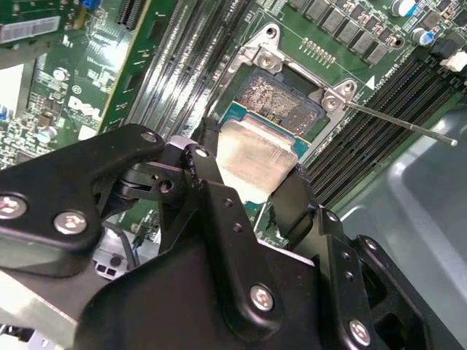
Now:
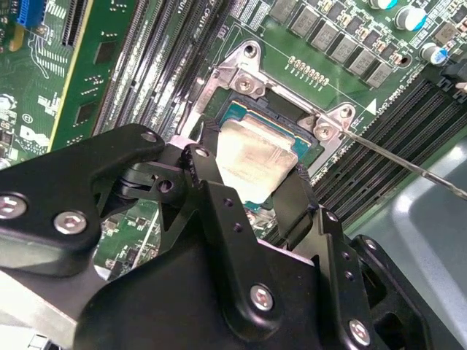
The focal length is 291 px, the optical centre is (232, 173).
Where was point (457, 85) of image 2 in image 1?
[441, 62]
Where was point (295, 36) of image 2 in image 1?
[308, 21]
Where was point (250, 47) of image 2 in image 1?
[271, 30]
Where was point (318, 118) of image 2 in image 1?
[326, 91]
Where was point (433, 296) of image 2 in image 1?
[419, 239]
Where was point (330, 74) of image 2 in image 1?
[336, 53]
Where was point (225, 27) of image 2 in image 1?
[251, 12]
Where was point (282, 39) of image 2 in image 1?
[297, 23]
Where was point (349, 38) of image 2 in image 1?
[353, 22]
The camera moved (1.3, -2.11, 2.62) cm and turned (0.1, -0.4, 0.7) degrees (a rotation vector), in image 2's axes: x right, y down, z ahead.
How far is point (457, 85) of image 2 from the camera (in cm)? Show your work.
Match in image 1: (441, 62)
Lens distortion: small
With the camera's turn undone = (441, 62) rotated by (-0.1, 0.4, -0.7) degrees = (443, 59)
Parallax in y = 59 - 85 = -26 px
Pixels from centre = 59 - 173 = -114 px
Depth = (focal length · move down - pixels from centre · move ahead) / parallax = (291 · (-2.11) - (-114) · 2.62) / (-26) = (-614.01 - (-298.68)) / (-26) = -315.33 / (-26) = 12.1 cm
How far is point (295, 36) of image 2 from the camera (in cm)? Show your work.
Match in image 1: (308, 21)
Lens distortion: small
With the camera's turn undone = (308, 21) rotated by (-0.1, 0.4, -0.7) degrees = (308, 20)
Parallax in y = 20 - 36 = -16 px
Pixels from centre = 20 - 173 = -153 px
Depth = (focal length · move down - pixels from centre · move ahead) / parallax = (291 · (-2.11) - (-153) · 2.62) / (-16) = (-614.01 - (-400.86)) / (-16) = -213.15 / (-16) = 13.3 cm
